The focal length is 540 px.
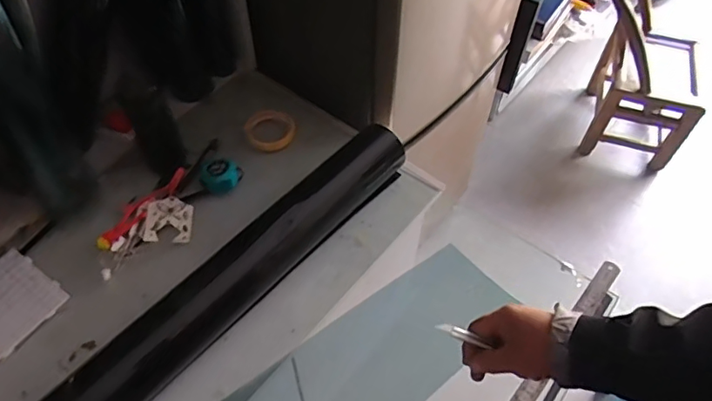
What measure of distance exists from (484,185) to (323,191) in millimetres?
1102

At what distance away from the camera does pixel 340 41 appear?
45.28 inches

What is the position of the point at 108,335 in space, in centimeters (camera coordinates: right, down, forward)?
(-37.8, 20.5, 81.9)

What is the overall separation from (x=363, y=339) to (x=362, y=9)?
61.2cm

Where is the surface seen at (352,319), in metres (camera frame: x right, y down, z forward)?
(-0.005, 0.190, 0.860)

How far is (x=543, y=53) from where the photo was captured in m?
1.898

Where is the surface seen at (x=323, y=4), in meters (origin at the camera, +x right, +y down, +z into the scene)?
(-0.067, -0.401, 1.104)

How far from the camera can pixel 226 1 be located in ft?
3.372

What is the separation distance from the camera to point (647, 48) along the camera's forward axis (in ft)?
5.671

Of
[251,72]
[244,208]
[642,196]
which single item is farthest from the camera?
[642,196]

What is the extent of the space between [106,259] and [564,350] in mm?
690

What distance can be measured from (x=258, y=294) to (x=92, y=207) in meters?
0.346

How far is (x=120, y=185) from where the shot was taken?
986 mm

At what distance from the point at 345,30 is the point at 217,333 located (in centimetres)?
65.4

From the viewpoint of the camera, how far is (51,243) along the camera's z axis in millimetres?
917

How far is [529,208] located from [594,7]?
0.786 m

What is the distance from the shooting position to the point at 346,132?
3.512ft

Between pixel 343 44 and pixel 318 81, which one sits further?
pixel 318 81

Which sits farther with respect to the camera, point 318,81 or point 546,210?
point 546,210

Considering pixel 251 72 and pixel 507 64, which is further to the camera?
pixel 507 64

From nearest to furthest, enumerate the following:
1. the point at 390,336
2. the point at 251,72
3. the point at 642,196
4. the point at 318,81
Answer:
the point at 390,336 < the point at 251,72 < the point at 318,81 < the point at 642,196

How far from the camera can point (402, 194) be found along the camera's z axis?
1011 millimetres

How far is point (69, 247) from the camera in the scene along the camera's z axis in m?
0.912
